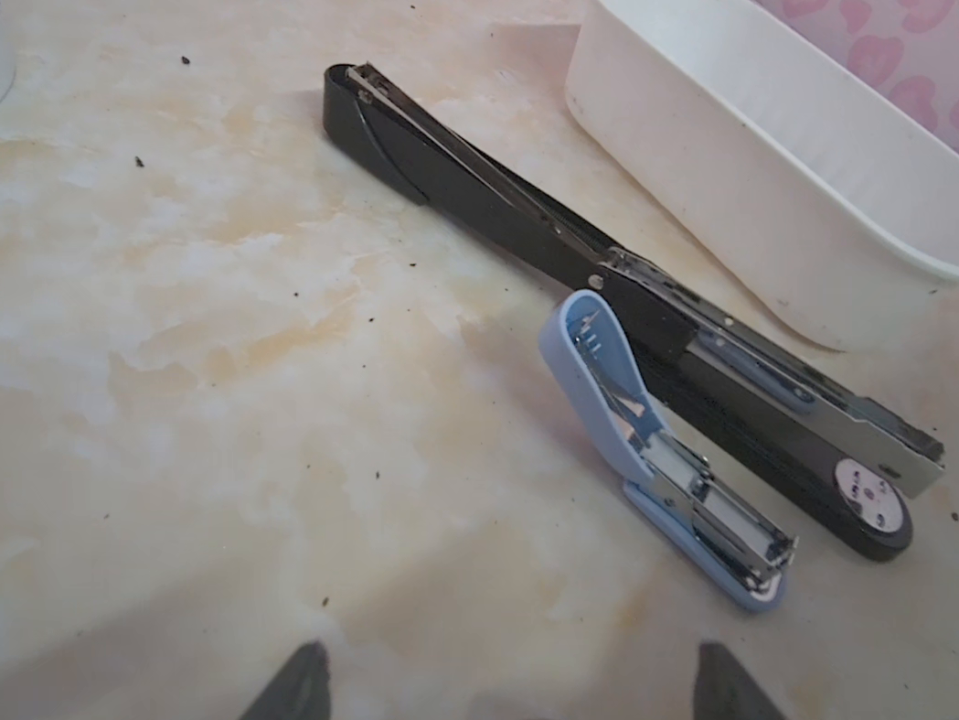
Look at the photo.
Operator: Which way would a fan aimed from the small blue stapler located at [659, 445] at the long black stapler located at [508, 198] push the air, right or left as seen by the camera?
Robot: Left
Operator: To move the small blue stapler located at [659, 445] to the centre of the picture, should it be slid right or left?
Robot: Left
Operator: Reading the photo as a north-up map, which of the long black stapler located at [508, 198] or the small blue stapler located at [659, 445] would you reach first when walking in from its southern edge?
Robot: The small blue stapler
